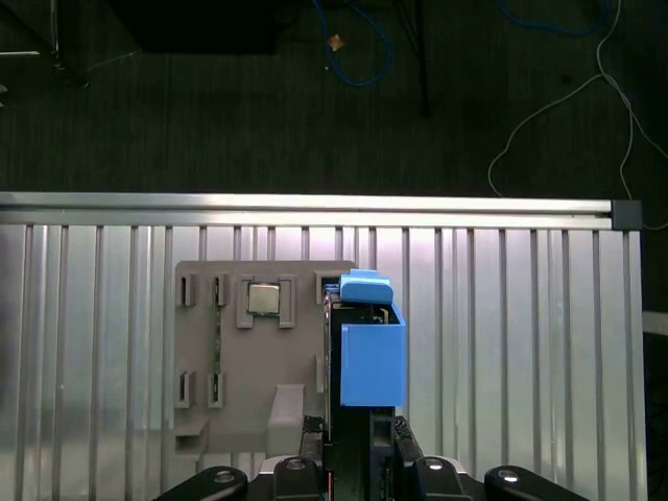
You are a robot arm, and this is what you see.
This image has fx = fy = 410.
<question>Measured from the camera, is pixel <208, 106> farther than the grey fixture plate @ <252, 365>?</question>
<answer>yes</answer>
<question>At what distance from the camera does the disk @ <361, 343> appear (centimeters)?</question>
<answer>about 12.2 cm</answer>
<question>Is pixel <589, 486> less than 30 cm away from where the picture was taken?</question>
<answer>no</answer>
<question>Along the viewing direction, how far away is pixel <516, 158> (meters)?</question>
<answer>about 1.356 m</answer>
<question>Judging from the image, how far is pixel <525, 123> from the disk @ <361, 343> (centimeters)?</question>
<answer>about 146.9 cm</answer>
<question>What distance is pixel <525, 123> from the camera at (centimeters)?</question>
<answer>about 136.6 cm</answer>
